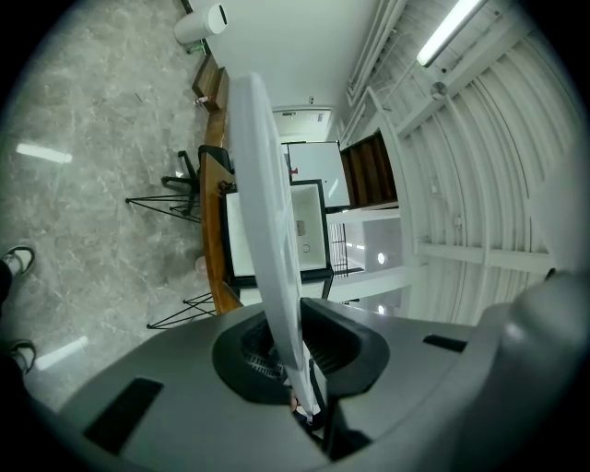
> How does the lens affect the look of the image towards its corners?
The fisheye-style lens bends straight lines, and the corners fade to black.
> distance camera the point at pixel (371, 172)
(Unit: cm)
222 cm
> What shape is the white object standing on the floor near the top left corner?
It is roughly cylindrical with rounded edges.
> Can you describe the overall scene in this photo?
A wide-angle, sideways view shows an indoor workspace with a grey marbled floor, white walls and a white ribbed ceiling with exposed beams. A wooden-topped table with thin black wire legs holds a white bin-like container with a dark rim, and a long white object crosses the view in front of it. Grey and black parts of the gripper fill the bottom, and someone's shoes show at the left edge.
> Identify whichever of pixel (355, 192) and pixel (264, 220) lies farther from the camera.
Pixel (355, 192)
